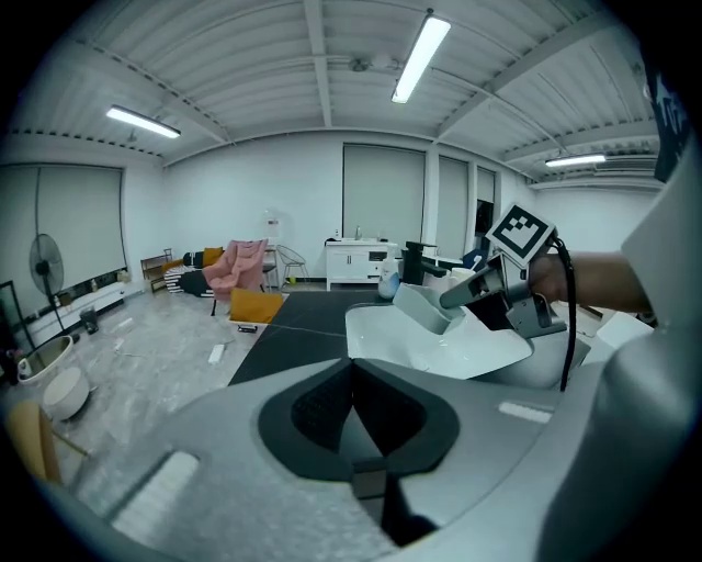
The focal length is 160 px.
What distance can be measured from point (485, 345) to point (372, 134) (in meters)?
3.511

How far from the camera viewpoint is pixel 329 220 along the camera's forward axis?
278.6 cm

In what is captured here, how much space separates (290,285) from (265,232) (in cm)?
101.3

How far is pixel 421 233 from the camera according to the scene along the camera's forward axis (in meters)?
3.131

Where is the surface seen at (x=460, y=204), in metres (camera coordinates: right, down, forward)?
(2.320, -1.597, 2.948)

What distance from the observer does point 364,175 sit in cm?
273.3

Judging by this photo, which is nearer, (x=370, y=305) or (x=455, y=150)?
(x=370, y=305)

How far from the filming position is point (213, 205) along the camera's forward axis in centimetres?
247.6

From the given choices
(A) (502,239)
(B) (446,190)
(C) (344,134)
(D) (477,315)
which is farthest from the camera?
(B) (446,190)

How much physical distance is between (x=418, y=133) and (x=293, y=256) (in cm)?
313.6

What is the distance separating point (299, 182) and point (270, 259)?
142.7cm

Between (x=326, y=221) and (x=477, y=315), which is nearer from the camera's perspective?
(x=477, y=315)

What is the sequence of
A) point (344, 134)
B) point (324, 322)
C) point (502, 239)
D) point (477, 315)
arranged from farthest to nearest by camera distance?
1. point (344, 134)
2. point (324, 322)
3. point (477, 315)
4. point (502, 239)

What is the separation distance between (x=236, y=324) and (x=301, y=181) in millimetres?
2507

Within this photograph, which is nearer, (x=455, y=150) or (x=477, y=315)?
(x=477, y=315)

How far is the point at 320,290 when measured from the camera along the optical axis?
269.5 centimetres

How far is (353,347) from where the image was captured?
1.193 ft

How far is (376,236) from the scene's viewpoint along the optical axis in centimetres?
306.4

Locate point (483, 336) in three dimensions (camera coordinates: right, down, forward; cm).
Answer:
(30.6, 13.0, 31.1)

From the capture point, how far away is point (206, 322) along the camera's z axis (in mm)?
1537

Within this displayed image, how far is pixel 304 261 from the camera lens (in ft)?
9.521

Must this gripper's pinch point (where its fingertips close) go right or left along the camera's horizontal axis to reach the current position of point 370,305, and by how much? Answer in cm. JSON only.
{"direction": "right", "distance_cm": 5.1}

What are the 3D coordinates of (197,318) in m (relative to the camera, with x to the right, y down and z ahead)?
(-1.866, 0.476, 1.571)

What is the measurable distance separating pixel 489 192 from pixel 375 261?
11.000ft

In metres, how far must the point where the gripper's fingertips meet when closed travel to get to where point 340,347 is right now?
0.202

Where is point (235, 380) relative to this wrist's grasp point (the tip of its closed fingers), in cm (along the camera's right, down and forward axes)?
(-18.3, 10.0, 8.9)

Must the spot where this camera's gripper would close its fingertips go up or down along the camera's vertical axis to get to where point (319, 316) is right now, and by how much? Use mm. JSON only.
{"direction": "down", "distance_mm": 38}
